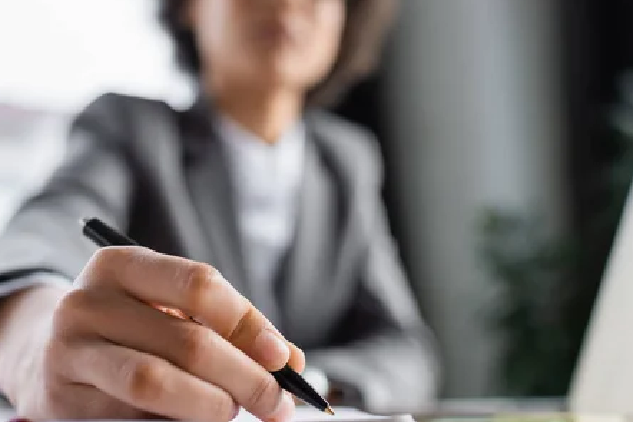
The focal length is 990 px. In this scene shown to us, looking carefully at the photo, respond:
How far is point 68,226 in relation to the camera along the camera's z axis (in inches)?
31.5

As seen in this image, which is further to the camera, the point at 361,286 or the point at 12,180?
the point at 12,180

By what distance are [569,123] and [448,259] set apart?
61cm

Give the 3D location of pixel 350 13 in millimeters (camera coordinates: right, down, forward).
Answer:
(65, -381, 1917)

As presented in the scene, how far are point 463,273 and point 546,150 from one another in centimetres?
50

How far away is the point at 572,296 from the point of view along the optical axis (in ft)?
9.32

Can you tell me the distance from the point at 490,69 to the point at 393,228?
616 millimetres

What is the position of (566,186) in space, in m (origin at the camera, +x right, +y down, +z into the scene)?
(0.81, -0.08, 3.24)

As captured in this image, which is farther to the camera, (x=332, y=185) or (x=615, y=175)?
(x=615, y=175)

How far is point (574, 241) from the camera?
3054mm

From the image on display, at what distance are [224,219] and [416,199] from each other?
1.95 metres

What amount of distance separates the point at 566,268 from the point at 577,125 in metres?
0.62

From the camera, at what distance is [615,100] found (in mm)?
3279

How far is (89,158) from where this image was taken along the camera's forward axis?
1240 millimetres

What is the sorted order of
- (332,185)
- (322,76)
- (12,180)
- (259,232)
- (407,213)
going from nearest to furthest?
(259,232) < (332,185) < (322,76) < (12,180) < (407,213)

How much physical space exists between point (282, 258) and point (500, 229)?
162 cm

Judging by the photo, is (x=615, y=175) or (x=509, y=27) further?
(x=509, y=27)

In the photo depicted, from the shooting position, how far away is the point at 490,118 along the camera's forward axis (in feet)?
10.5

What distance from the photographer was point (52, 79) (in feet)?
8.66

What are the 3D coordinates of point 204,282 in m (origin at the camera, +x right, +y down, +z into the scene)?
(-0.06, 0.04, 0.50)

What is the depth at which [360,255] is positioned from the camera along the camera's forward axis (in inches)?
65.1

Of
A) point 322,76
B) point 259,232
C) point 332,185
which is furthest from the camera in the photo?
point 322,76

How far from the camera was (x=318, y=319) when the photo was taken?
145 centimetres
